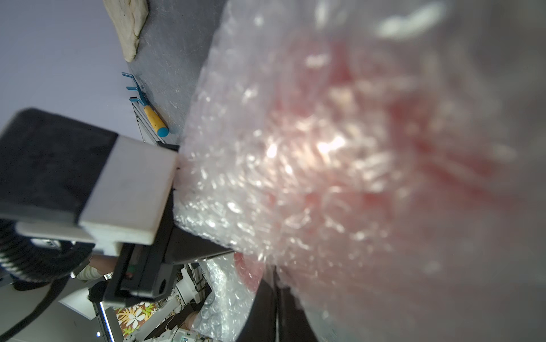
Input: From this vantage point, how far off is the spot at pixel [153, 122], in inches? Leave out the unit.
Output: 17.2
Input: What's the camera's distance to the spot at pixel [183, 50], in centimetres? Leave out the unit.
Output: 25.4
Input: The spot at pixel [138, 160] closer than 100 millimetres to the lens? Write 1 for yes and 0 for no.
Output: 1
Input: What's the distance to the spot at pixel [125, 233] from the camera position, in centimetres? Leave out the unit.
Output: 6.9
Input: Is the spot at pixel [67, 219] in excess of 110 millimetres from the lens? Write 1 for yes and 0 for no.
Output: 0
